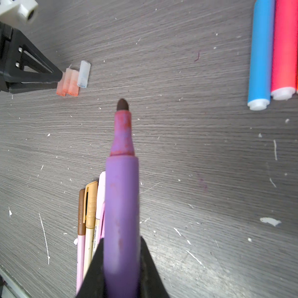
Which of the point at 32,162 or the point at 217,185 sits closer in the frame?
the point at 217,185

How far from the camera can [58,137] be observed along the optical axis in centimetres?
27.2

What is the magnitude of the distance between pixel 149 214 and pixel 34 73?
0.25 meters

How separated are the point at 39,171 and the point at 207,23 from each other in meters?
0.33

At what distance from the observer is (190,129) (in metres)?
0.19

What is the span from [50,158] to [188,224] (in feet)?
0.79

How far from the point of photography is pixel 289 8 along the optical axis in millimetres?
162

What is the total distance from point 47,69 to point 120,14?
0.450ft

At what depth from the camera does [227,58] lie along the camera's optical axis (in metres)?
0.19

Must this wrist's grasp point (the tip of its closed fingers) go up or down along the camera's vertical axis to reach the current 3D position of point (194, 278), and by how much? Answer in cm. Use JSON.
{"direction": "down", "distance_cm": 6.8}

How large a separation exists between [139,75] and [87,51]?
0.12 m

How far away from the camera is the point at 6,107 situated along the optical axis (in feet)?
1.16

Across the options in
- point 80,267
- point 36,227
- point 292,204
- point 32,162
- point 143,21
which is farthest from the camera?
point 32,162

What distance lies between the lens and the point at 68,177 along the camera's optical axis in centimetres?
25.2

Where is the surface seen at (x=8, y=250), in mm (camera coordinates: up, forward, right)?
(-190, 289, -277)

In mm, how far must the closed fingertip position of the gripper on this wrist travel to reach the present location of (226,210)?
118

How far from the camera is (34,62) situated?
0.827 ft

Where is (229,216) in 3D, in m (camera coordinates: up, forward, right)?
(-0.060, 0.170, 0.073)

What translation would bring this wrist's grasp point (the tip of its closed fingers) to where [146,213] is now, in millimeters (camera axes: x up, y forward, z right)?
(-20, 106, 12)

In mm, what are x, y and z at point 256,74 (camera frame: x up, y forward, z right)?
(62, 166, 93)

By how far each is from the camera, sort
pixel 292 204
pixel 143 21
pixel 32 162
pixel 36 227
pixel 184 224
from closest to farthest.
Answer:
pixel 292 204 < pixel 184 224 < pixel 143 21 < pixel 36 227 < pixel 32 162

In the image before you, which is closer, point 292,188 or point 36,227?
point 292,188

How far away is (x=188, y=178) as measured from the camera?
187mm

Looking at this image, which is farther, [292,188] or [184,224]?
[184,224]

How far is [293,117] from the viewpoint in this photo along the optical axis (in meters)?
0.16

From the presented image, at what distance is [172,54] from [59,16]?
0.878 feet

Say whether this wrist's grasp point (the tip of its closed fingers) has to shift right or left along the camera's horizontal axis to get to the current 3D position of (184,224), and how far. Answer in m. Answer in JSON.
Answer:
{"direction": "right", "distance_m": 0.052}
